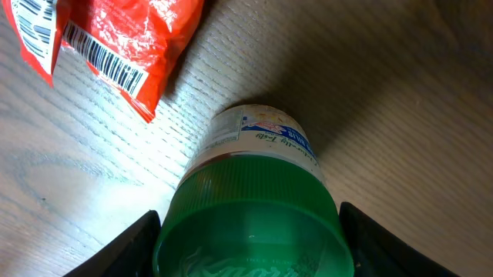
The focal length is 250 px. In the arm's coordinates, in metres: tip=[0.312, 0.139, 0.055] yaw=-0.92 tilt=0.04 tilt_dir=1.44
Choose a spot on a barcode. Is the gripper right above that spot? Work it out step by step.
Barcode: at (125, 74)
Where the gripper would land: (247, 151)
Offset right in the image ≈ -0.055 m
Offset up in the image ≈ 0.052 m
Image right, in the arm's axes = (cos(yaw), sin(yaw)) = (cos(-0.92), sin(-0.92)) = (0.606, -0.796)
Image up, in the arm's axes = (-sin(yaw), cos(yaw)) = (0.796, 0.606)
Move = offset right × image right + offset up × image up = -0.055 × (0.606, -0.796) + 0.052 × (0.796, 0.606) = (0.008, 0.075) m
Goal = tip + move = (0.312, 0.139) + (0.008, 0.075) = (0.320, 0.214) m
Length of the move = √(0.008² + 0.075²) = 0.075 m
Lined up (within 0.02 m)? 0.075 ≥ 0.02, so no
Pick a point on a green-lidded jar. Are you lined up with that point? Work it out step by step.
Green-lidded jar: at (276, 201)
Where the gripper would land: (247, 151)
Offset right in the image ≈ 0.009 m
Offset up in the image ≈ 0.026 m (measured parallel to the ground, though from here the point appears below the landing spot)
Image right, in the arm's axes = (cos(yaw), sin(yaw)) = (cos(-0.92), sin(-0.92)) = (0.606, -0.796)
Image up, in the arm's axes = (-sin(yaw), cos(yaw)) = (0.796, 0.606)
Move = offset right × image right + offset up × image up = 0.009 × (0.606, -0.796) + 0.026 × (0.796, 0.606) = (0.026, 0.009) m
Goal = tip + move = (0.312, 0.139) + (0.026, 0.009) = (0.338, 0.148) m
Length of the move = √(0.026² + 0.009²) = 0.028 m
Lined up (within 0.02 m)? 0.028 ≥ 0.02, so no
